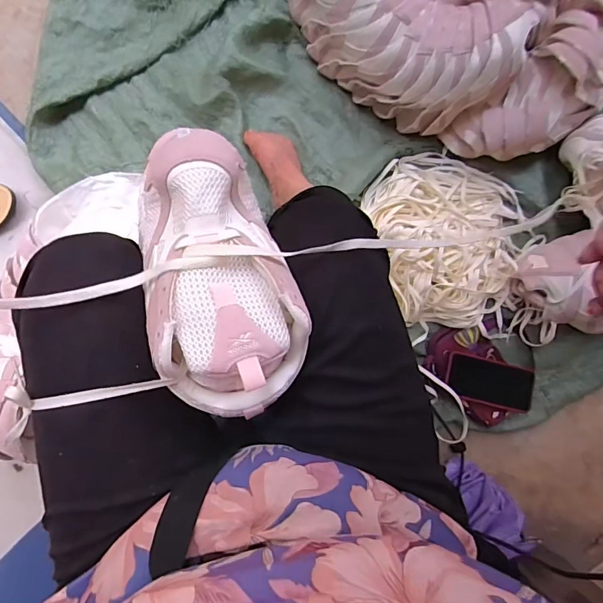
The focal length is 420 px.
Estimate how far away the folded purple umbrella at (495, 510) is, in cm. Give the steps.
Edge pixels: (455, 458), (523, 551)
True size ≈ 20.7 cm
Size in pixels = √((523 − 455)² + (551 − 458)²) = 115 px
Depth = focal length × true size ÷ size in pixels = 420 × 20.7 ÷ 115 = 75.6 cm
